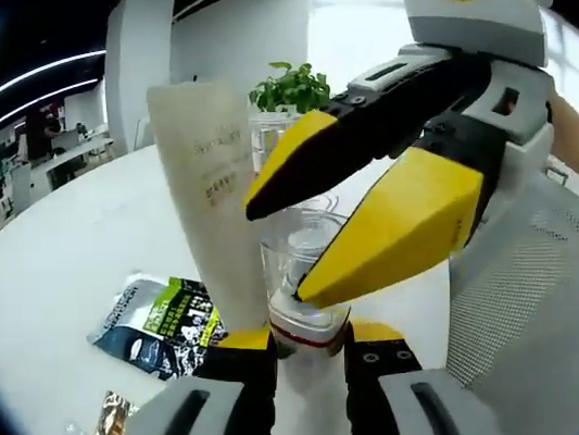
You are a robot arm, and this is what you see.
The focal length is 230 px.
Operator: Next, the distance between point (361, 36) and point (369, 359).
A. 773 mm B. 1425 mm C. 2627 mm D. 419 mm
Robot: C
Operator: What's the depth of point (400, 358) in this frame?
A. 119 mm B. 209 mm C. 370 mm D. 67 mm
Robot: D
Operator: Which one is closer to the lens, point (361, 36) or point (496, 161), in this image?
A. point (361, 36) B. point (496, 161)
Robot: B
Operator: What is the distance between the camera and point (189, 309)?
A. 195 mm B. 419 mm
Robot: A
Operator: So how far away from us is point (369, 359) in this picture?
A. 70 mm B. 151 mm C. 327 mm D. 32 mm
Robot: A
